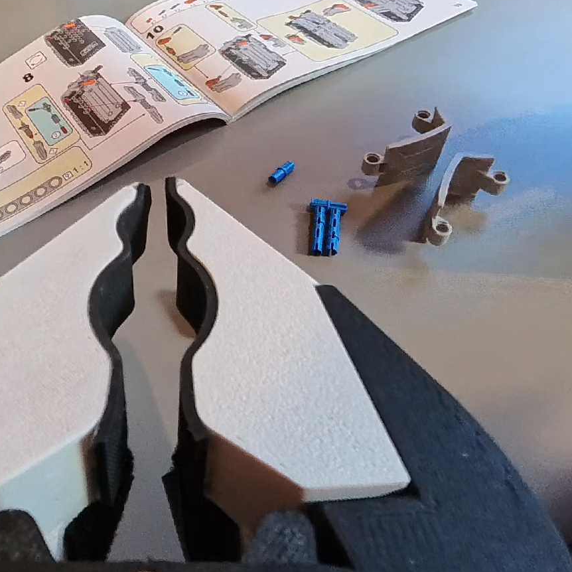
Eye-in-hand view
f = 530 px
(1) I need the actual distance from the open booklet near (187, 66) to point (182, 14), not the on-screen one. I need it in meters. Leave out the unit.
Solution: 0.053
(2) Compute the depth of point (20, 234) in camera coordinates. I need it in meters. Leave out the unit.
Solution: 0.228
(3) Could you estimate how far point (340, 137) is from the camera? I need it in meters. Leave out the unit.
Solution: 0.279
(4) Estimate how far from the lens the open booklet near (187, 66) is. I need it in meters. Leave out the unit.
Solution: 0.298
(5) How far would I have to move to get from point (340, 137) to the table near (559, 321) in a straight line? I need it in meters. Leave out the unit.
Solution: 0.124
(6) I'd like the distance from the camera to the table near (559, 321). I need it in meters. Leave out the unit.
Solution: 0.230
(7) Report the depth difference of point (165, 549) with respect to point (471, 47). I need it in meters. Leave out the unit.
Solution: -0.160
